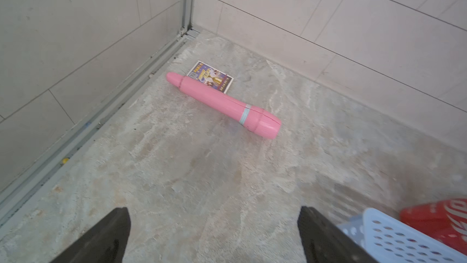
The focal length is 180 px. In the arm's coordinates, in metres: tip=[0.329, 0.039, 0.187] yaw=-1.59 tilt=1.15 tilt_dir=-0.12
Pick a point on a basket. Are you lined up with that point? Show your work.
Basket: at (394, 242)
Where the gripper would land if lowered straight down: (187, 243)
Error right in the picture ≈ 0.264 m
Error up in the picture ≈ -0.001 m
Picture right, in the arm's axes = (cos(yaw), sin(yaw)) = (cos(-1.59), sin(-1.59)) = (-0.019, -1.000)
Picture up, in the arm's axes = (-sin(yaw), cos(yaw)) = (1.000, -0.019)
Move = error right × picture right + error up × picture up = 0.264 × (-0.019, -1.000) + (-0.001) × (1.000, -0.019) = (-0.006, -0.264) m
New position = tip + move = (0.329, 0.039) + (-0.006, -0.264) = (0.323, -0.225) m
Length of the move = √((-0.006)² + (-0.264)²) = 0.264 m
Lined up (within 0.02 m)? 0.264 ≥ 0.02, so no
